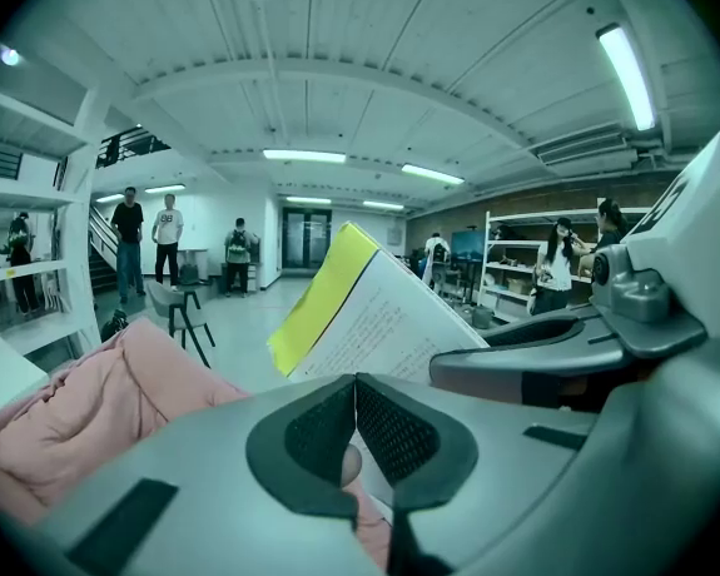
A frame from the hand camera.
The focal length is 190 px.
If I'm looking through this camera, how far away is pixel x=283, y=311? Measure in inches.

That's 123.5 inches.

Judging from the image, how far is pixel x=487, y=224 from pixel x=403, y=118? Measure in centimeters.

Around 241.8 centimeters, point to point.

